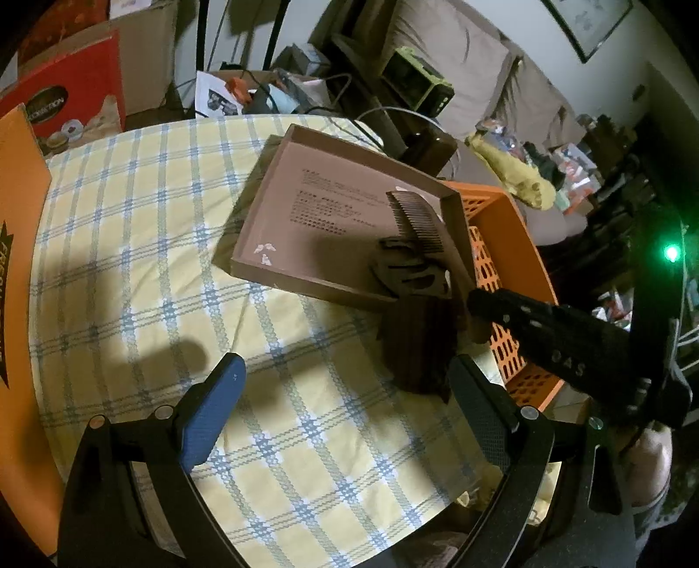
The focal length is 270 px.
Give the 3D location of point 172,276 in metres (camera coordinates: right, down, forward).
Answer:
(-0.111, -0.003, 0.146)

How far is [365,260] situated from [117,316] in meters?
0.18

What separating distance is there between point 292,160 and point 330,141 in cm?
4.1

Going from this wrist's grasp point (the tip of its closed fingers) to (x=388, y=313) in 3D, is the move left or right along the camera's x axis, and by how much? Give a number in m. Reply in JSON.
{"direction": "right", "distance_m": 0.026}

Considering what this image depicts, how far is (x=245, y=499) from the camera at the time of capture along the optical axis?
106 millimetres

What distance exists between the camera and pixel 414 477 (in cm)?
14.4

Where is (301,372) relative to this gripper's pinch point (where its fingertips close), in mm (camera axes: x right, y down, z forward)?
(-27, 20, 23)

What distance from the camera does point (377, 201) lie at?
0.769 feet

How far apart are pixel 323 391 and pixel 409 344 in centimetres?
6.2

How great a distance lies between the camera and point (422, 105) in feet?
1.28

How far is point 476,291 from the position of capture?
0.585 ft

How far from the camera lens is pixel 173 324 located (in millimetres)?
135

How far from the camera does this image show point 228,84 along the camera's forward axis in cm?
46.2

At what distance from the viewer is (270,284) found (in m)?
0.17

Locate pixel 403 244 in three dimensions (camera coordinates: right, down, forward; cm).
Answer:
(4.5, -2.9, 21.4)

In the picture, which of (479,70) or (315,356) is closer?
(315,356)

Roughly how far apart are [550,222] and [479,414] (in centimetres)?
126.4

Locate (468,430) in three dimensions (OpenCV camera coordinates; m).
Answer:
(0.095, 0.117, 0.173)

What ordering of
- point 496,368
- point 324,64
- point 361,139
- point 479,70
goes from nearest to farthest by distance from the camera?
point 496,368 < point 361,139 < point 324,64 < point 479,70

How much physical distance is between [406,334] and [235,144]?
0.706 feet

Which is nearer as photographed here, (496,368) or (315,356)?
(315,356)

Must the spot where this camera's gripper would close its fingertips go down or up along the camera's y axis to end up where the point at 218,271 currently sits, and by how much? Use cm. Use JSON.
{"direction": "up", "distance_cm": 4.1}

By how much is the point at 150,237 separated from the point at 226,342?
0.09 m

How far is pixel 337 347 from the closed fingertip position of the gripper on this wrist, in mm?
39

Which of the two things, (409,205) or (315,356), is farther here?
(409,205)

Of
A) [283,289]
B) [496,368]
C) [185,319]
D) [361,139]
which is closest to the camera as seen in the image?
[185,319]

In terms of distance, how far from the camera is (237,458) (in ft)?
0.38
